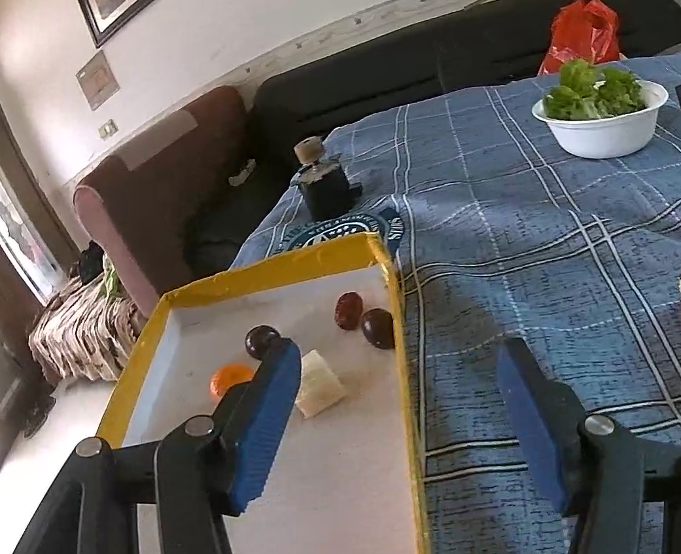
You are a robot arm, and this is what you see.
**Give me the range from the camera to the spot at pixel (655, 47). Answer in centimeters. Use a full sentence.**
Relative to the camera, the spot at pixel (655, 47) sits at a depth of 93.7 cm.

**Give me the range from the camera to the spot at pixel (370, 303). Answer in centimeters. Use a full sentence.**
Relative to the camera, the spot at pixel (370, 303) sits at a depth of 31.5 cm.

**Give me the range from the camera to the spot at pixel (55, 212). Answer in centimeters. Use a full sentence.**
Relative to the camera, the spot at pixel (55, 212) sits at a depth of 265.9 cm.

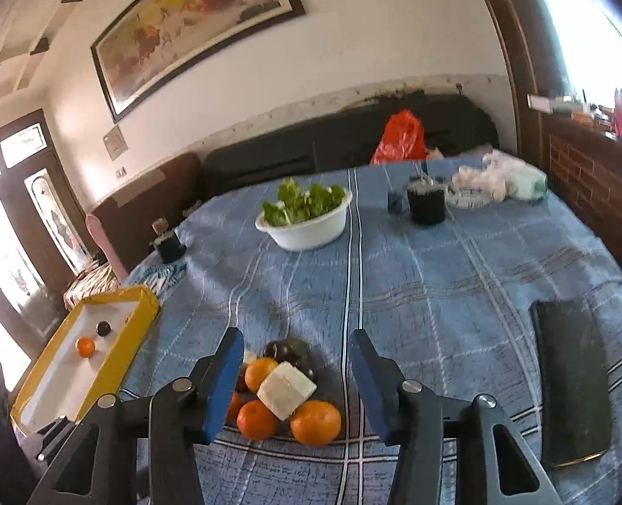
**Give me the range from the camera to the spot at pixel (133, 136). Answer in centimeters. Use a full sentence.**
Relative to the camera, the spot at pixel (133, 136) sits at a depth of 183.2 cm.

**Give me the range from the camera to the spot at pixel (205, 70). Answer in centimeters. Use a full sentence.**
Relative to the camera, the spot at pixel (205, 70) sits at a depth of 145.1 cm.

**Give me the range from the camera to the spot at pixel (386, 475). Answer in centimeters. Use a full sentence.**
Relative to the camera, the spot at pixel (386, 475) sits at a depth of 12.1 cm.

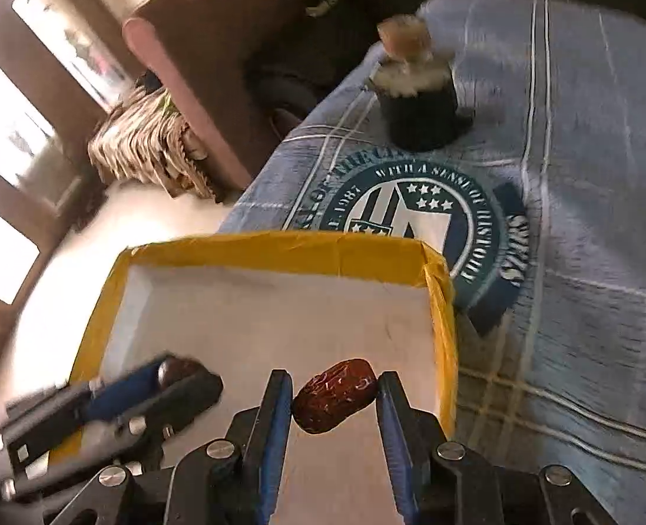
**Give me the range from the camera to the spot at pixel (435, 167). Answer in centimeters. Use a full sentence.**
Relative to the camera, the spot at pixel (435, 167) sits at a depth of 23.3 cm.

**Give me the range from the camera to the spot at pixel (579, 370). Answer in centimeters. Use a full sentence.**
Relative to the camera, the spot at pixel (579, 370) sits at a depth of 13.6 cm.

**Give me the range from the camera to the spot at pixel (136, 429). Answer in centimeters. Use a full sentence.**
Relative to the camera, the spot at pixel (136, 429) sits at a depth of 11.0 cm.

